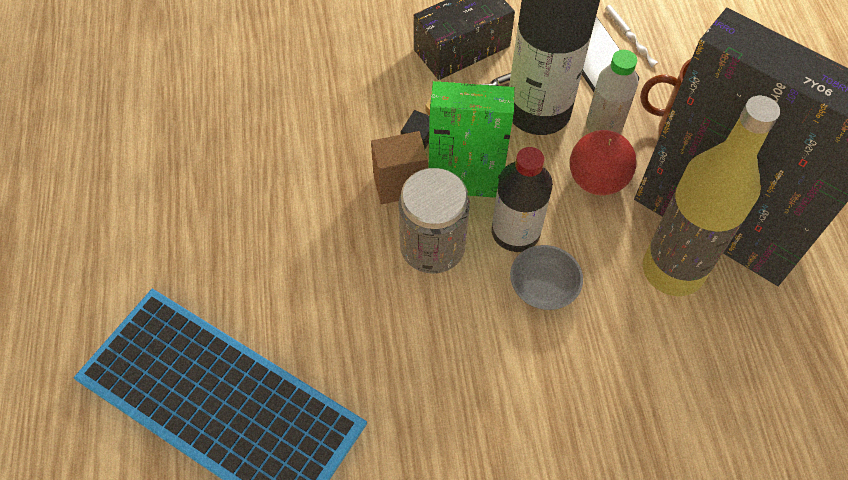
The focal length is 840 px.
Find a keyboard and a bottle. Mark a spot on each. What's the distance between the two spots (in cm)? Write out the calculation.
Keyboard: at (218, 398), depth ≈ 91.3 cm
Bottle: at (709, 204), depth ≈ 83.4 cm
Difference in the image plane ≈ 54.6 cm
Depth difference = 91.3 - 83.4 = 7.9 cm
Straight-line distance = √(difference in the image plane² + depth difference²) = √(54.6² + 7.9²) = 55.2 cm
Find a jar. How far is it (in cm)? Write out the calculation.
Location: (433, 220)
Edge pixels: (399, 220), (467, 220)
Size in pixels = 467 - 399 = 68 px
Real size ≈ 7.5 cm
Depth = focal length × real size / size in pixels = 840 × 7.5 / 68 = 92.6 cm
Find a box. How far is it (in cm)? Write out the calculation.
Location: (396, 163)
Edge pixels: (373, 173), (427, 162)
Size in pixels = √((427 - 373)² + (173 - 162)²) = 55 px
Real size ≈ 6.7 cm
Depth = focal length × real size / size in pixels = 840 × 6.7 / 55 = 102.3 cm
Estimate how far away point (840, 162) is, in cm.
81.1
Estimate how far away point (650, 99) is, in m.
1.144
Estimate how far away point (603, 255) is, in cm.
102.2
